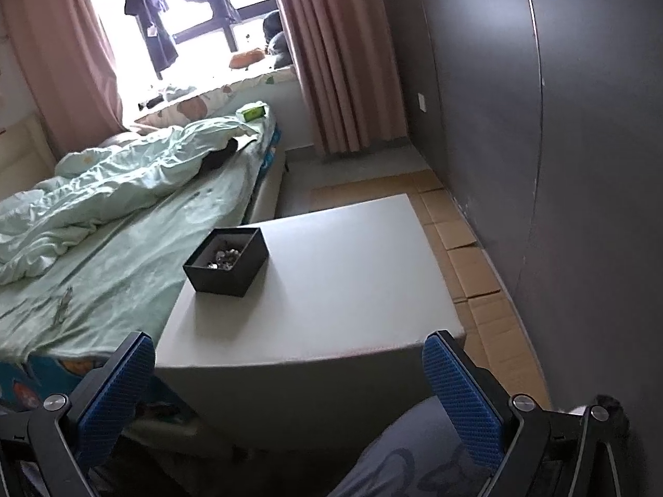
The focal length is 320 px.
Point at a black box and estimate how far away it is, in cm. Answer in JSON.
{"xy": [226, 282], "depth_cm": 49.7}
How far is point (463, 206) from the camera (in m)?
1.16
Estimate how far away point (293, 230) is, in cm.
62.5
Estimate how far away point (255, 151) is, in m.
1.27
